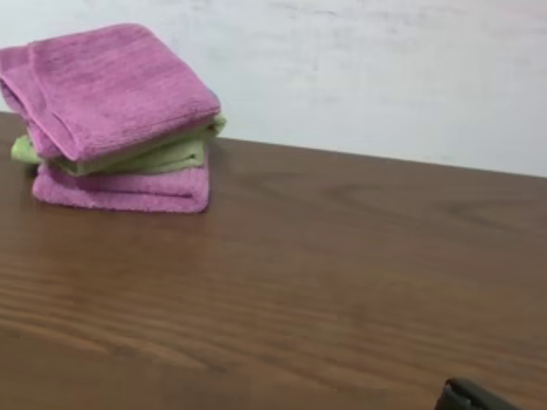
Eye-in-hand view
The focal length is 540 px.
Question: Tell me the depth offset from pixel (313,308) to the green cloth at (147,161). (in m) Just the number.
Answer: 0.084

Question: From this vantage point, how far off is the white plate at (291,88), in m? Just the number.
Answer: not in frame

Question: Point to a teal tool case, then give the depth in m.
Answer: not found

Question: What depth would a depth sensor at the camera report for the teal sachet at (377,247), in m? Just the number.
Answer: not found

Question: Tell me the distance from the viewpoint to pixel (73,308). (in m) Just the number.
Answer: 0.344

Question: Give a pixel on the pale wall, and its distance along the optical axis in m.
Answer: (394,12), 0.603 m

